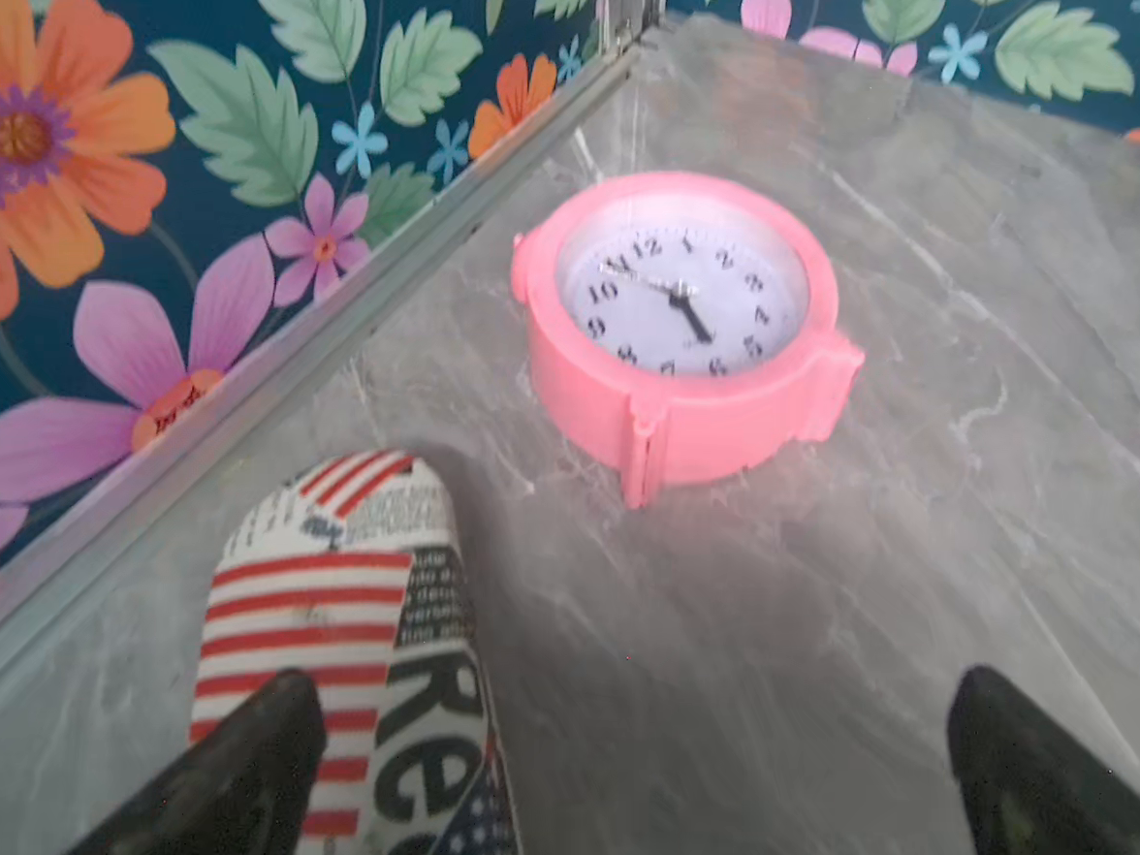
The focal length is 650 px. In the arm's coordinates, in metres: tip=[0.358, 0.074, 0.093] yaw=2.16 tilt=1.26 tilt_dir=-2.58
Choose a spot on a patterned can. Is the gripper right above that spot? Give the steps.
Patterned can: pixel (352, 650)
Where the gripper would land: (621, 825)
Gap right in the picture ≈ -0.059 m
Gap up in the picture ≈ 0.021 m
Picture right, in the arm's axes = (cos(yaw), sin(yaw)) = (cos(2.16), sin(2.16)) = (-0.556, 0.831)
Picture up, in the arm's axes = (-sin(yaw), cos(yaw)) = (-0.831, -0.556)
Move = gap right × picture right + gap up × picture up = -0.059 × (-0.556, 0.831) + 0.021 × (-0.831, -0.556) = (0.015, -0.061) m
Target = tip + move = (0.358, 0.074) + (0.015, -0.061) = (0.373, 0.013) m
Length of the move = √(0.015² + (-0.061)²) = 0.063 m
Lined up (within 0.02 m)? 0.063 ≥ 0.02, so no
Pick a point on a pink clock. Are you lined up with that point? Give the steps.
Pink clock: pixel (680, 322)
Where the gripper would land: (621, 825)
Gap right in the picture ≈ 0.015 m
Gap up in the picture ≈ 0.123 m
Picture right, in the arm's axes = (cos(yaw), sin(yaw)) = (cos(2.16), sin(2.16)) = (-0.556, 0.831)
Picture up, in the arm's axes = (-sin(yaw), cos(yaw)) = (-0.831, -0.556)
Move = gap right × picture right + gap up × picture up = 0.015 × (-0.556, 0.831) + 0.123 × (-0.831, -0.556) = (-0.111, -0.056) m
Target = tip + move = (0.358, 0.074) + (-0.111, -0.056) = (0.247, 0.018) m
Length of the move = √((-0.111)² + (-0.056)²) = 0.124 m
Lined up (within 0.02 m)? 0.124 ≥ 0.02, so no
